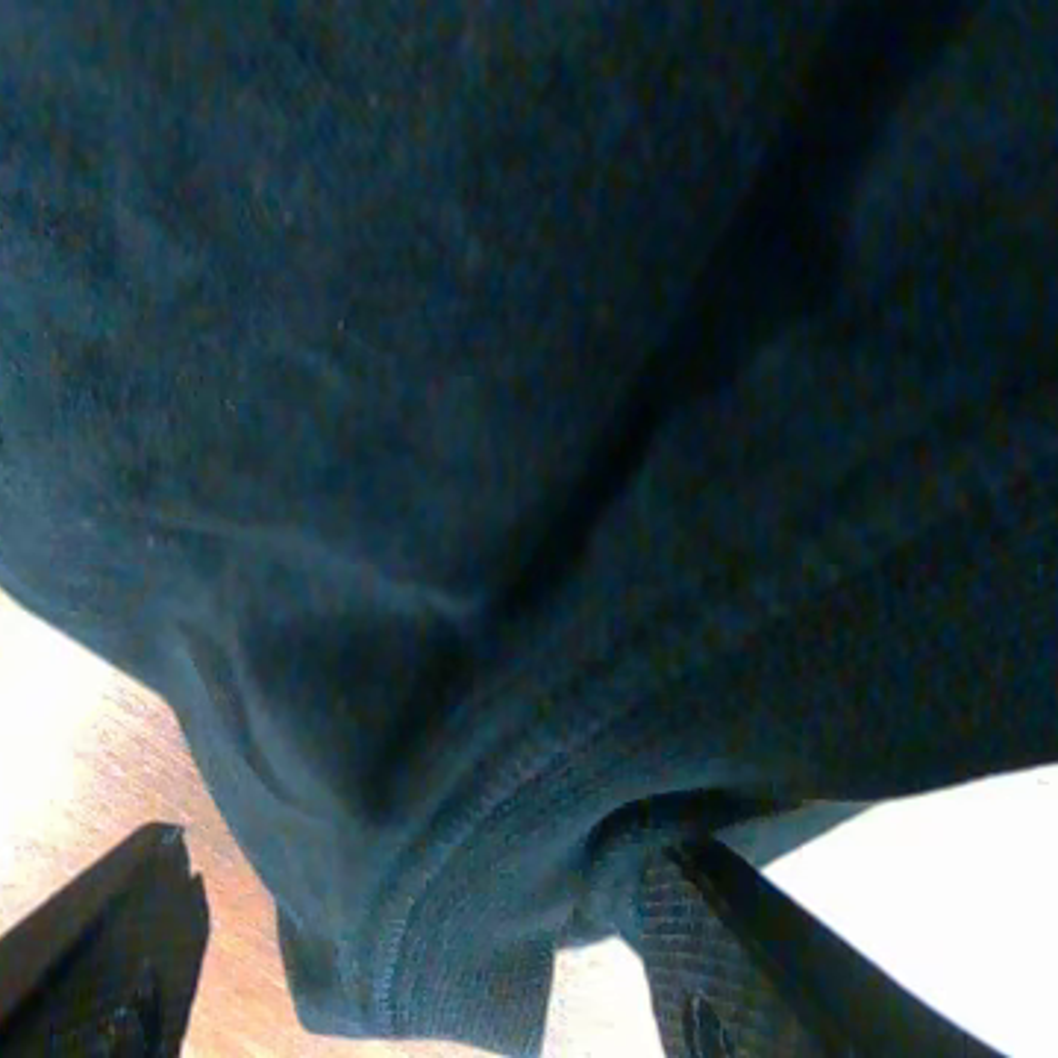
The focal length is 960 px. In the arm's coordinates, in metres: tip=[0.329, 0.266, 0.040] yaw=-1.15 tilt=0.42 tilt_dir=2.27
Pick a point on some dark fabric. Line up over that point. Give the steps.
Dark fabric: at (645, 401)
Going straight down, the gripper lands at: (421, 864)
Gap right in the image ≈ 0.014 m
Gap up in the image ≈ 0.048 m
Image right, in the arm's axes = (cos(yaw), sin(yaw)) = (cos(-1.15), sin(-1.15)) = (0.408, -0.913)
Image up, in the arm's axes = (-sin(yaw), cos(yaw)) = (0.913, 0.408)
Move = gap right × image right + gap up × image up = 0.014 × (0.408, -0.913) + 0.048 × (0.913, 0.408) = (0.050, 0.007) m
New position = tip + move = (0.329, 0.266) + (0.050, 0.007) = (0.379, 0.273) m
Distance to move = √(0.050² + 0.007²) = 0.050 m
Lined up already (within 0.02 m)? 0.050 ≥ 0.02, so no
